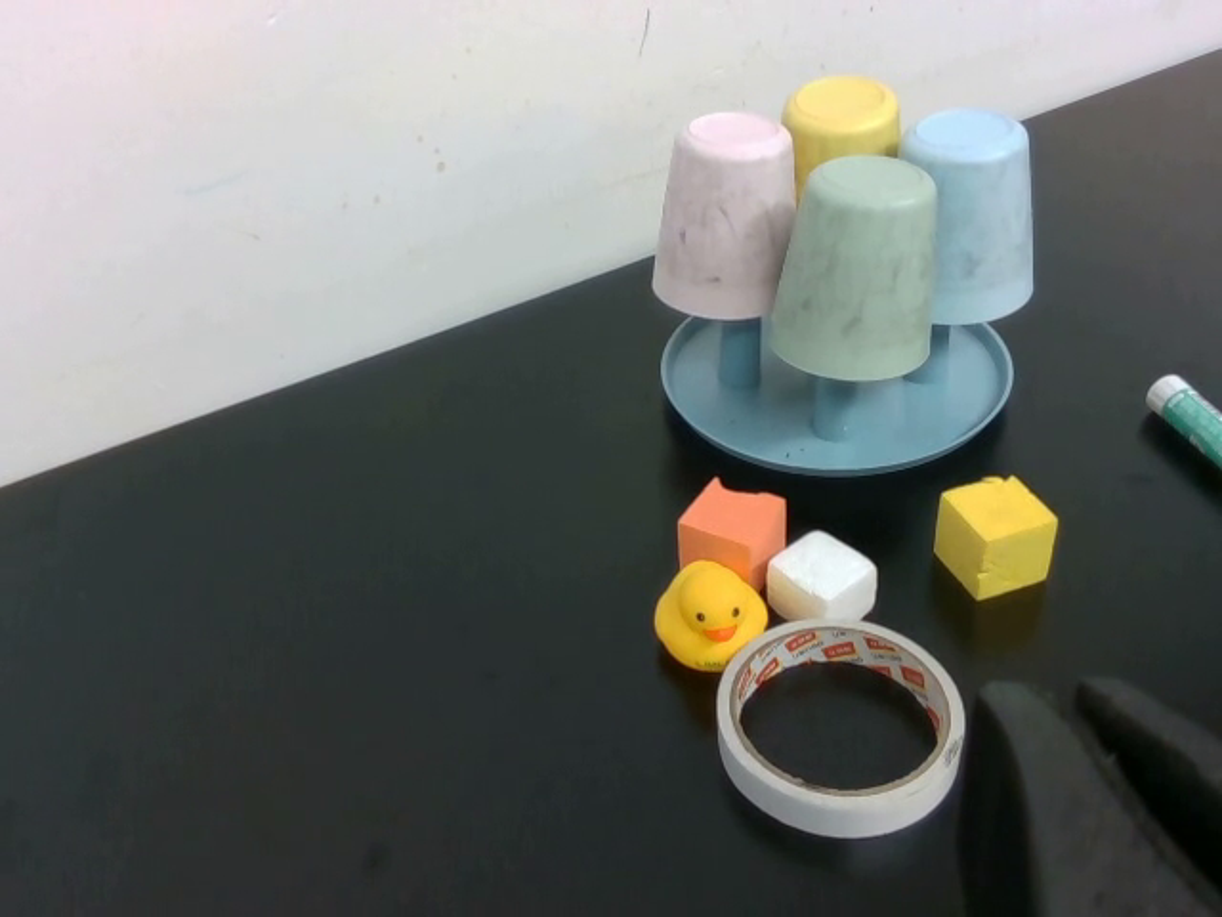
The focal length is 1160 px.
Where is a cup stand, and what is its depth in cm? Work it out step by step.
Pixel: (835, 444)
Opposite edges: (666, 395), (1006, 402)
Span in pixels = √((1006 - 666)² + (402 - 395)²) = 340 px
Real span ≈ 18.2 cm
Distance from the camera = focal length · real span / span in pixels = 1160 · 18.2 / 340 = 62.1 cm
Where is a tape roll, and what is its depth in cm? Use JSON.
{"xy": [839, 728], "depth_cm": 45.9}
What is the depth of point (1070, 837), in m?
0.084
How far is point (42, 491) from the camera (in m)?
0.621
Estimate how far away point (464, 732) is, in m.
0.469
